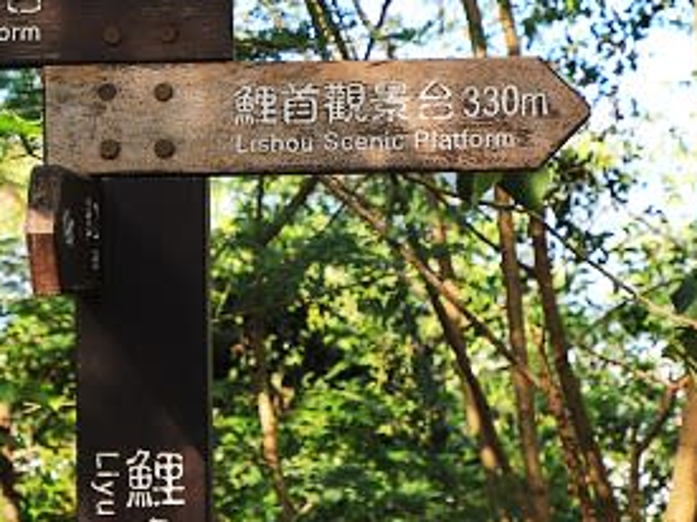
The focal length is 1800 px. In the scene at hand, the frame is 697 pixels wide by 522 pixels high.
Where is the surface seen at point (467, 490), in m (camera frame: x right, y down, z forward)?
(0.37, 0.73, 5.94)

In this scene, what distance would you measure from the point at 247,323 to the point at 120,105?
329 centimetres

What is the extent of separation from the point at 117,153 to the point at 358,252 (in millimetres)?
2854

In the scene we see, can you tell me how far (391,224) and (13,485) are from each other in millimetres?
1931

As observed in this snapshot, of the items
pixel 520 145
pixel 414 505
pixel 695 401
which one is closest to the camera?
pixel 520 145

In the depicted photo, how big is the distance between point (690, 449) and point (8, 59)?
227cm

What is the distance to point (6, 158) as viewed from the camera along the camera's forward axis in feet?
15.5

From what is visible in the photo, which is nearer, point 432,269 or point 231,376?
point 432,269

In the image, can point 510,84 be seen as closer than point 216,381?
Yes

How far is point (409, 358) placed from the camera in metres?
6.10

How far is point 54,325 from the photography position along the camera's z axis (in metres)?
6.09

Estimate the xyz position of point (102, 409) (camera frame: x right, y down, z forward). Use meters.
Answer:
(-0.27, 0.17, 2.00)

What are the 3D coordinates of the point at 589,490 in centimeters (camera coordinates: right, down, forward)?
(60, 57, 470)

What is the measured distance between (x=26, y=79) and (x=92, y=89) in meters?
2.39

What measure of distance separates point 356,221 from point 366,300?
0.64 meters

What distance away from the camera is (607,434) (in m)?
6.28

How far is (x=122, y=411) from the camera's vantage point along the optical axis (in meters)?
2.01

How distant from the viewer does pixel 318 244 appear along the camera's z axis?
188 inches

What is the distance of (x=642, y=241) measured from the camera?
5439 mm

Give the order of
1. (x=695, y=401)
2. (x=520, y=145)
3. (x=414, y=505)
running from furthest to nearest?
(x=414, y=505) > (x=695, y=401) > (x=520, y=145)

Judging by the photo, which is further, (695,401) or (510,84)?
(695,401)

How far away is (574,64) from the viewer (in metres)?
5.39

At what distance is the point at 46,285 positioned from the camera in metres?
1.85
